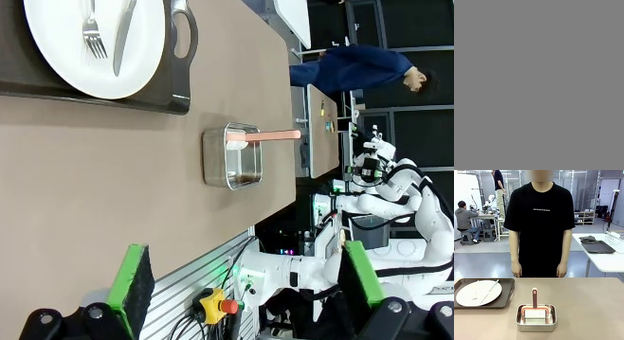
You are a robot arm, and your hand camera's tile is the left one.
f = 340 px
Is it the spot at (130, 83) or the spot at (234, 222) that's farther from the camera?
the spot at (234, 222)
Does the spot at (301, 313) fall at a range of less than 1000 millimetres from the camera?
nope
Need the closer of the spot at (159, 148) and the spot at (317, 227) to the camera.
the spot at (159, 148)
Estimate how far the spot at (234, 222) lies from the spot at (317, 227) in the physical scene. Give it in mm.
1550 millimetres
Let me know the depth of the spot at (60, 253). Give it in mm.
357 millimetres
Give me the depth of the spot at (302, 117). Give it in mm.
2084 millimetres
What is the distance between the spot at (130, 83) and the spot at (301, 313), measured point to point? Give it in mm.
2232 millimetres
